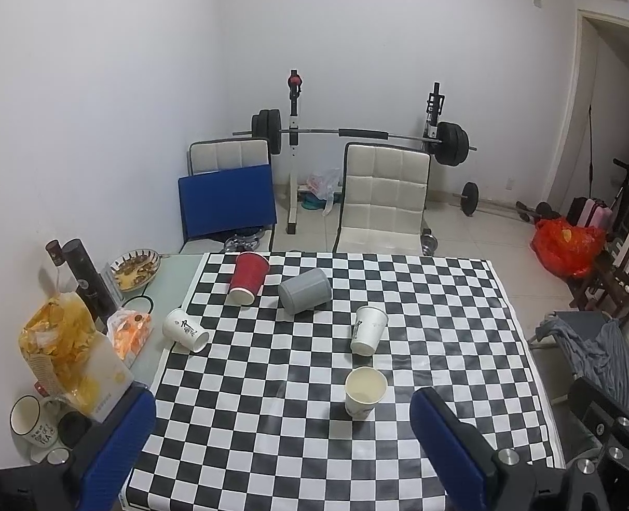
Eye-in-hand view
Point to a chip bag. (64, 347)
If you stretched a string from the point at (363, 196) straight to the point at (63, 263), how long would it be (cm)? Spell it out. One hundred twenty centimetres
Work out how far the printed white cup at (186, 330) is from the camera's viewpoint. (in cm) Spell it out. Fifty-nine centimetres
